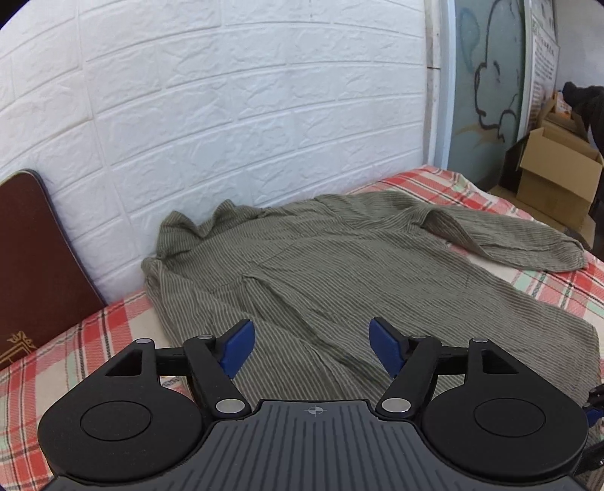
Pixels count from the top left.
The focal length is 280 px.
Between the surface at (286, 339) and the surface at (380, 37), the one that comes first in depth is the surface at (286, 339).
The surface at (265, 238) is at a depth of 41.5 centimetres.
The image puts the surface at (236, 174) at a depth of 41.7 centimetres.
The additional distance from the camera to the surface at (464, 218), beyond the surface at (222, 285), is 9.0 centimetres.
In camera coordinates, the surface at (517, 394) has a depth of 5.4 centimetres.
